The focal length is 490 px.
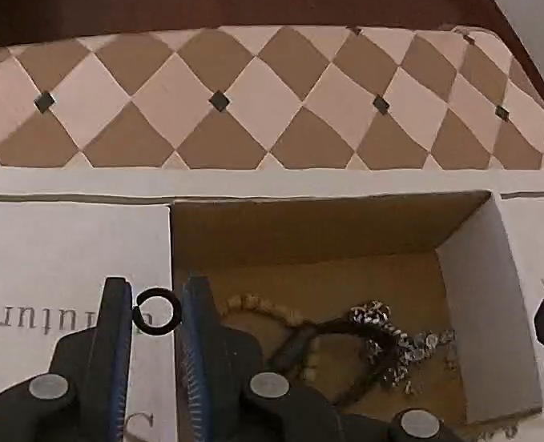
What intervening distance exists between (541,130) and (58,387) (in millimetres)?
432

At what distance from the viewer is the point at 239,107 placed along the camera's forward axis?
1.083ft

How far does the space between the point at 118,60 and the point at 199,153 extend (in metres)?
0.097

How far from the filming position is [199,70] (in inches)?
13.27

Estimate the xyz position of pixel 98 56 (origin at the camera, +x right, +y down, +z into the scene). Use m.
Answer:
(-0.123, -0.119, 0.325)

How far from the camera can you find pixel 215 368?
8.8 cm

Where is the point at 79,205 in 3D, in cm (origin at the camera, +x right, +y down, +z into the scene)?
(-11.4, -0.8, 27.7)

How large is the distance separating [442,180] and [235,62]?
17.4 cm

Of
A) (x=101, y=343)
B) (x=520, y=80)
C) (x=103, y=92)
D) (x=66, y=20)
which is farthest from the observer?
(x=66, y=20)

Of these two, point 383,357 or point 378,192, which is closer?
point 383,357

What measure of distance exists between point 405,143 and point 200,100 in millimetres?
150

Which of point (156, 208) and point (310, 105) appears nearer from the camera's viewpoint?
point (156, 208)

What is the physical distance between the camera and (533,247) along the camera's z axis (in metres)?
0.332

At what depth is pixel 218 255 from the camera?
0.262 meters

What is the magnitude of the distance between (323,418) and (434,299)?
0.241 metres

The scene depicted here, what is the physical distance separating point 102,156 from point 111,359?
0.757ft

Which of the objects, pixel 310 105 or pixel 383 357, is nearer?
pixel 383 357

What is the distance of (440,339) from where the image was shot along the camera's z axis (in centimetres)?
28.5

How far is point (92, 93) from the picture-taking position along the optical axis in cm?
31.2

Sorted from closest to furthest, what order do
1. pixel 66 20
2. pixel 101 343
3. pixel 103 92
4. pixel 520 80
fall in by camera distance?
pixel 101 343 → pixel 103 92 → pixel 520 80 → pixel 66 20

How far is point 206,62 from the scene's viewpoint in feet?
1.120

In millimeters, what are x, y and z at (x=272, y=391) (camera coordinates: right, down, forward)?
(1, 29, 81)

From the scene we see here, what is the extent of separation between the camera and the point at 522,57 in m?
1.046
